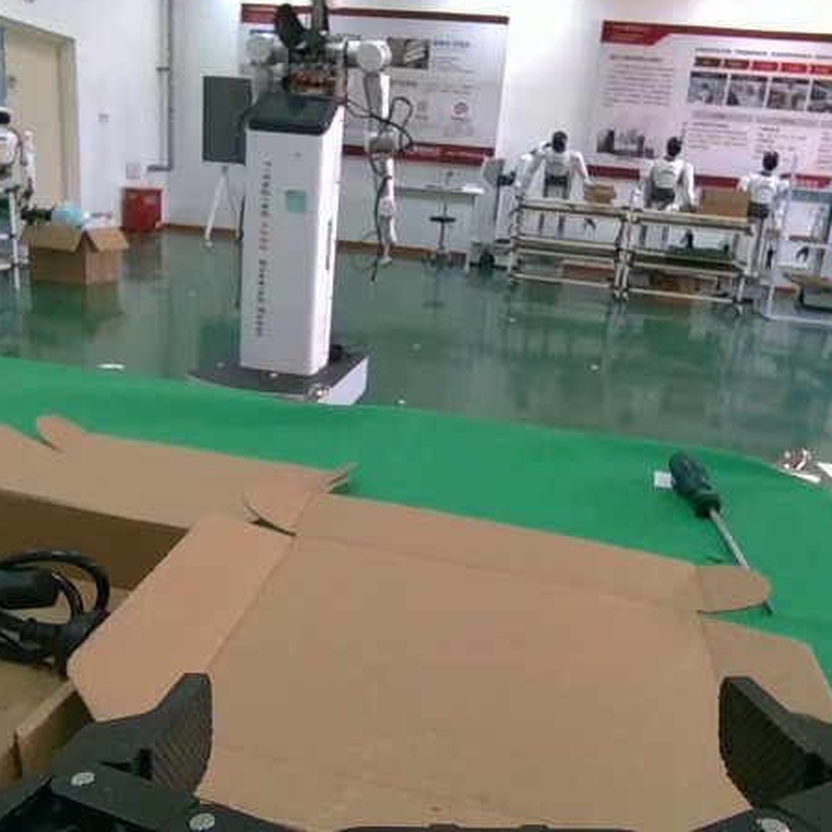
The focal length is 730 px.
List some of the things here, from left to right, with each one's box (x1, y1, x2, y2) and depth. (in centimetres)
1. brown cardboard box: [22, 222, 129, 285]; 528.5 cm
2. red box: [122, 189, 163, 233]; 707.5 cm
3. metal rack cart: [510, 198, 630, 294]; 625.8 cm
4. white humanoid robot: [514, 131, 588, 235]; 609.2 cm
5. brown cardboard box: [584, 181, 618, 203]; 610.6 cm
6. metal rack cart: [619, 209, 756, 311]; 586.6 cm
7. white humanoid robot: [632, 137, 697, 248]; 596.7 cm
8. green screwdriver: [669, 453, 775, 614]; 65.8 cm
9. brown cardboard box: [699, 187, 751, 218]; 587.3 cm
10. white humanoid robot: [740, 152, 789, 274]; 571.9 cm

